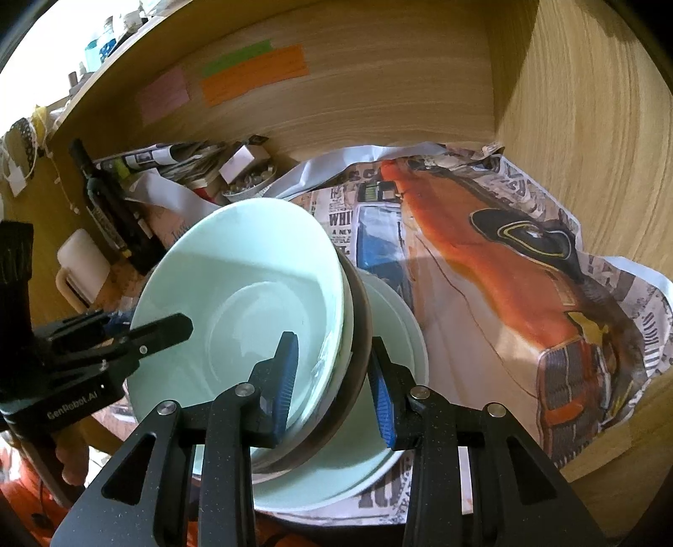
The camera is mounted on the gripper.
Say the depth of the surface at (460, 91). Answer in mm.
310
Please tell me the depth of the surface at (433, 112) as seen from the camera. Answer in mm.
350
Where along the depth axis is the surface at (378, 479), counting from the camera (mm)?
104
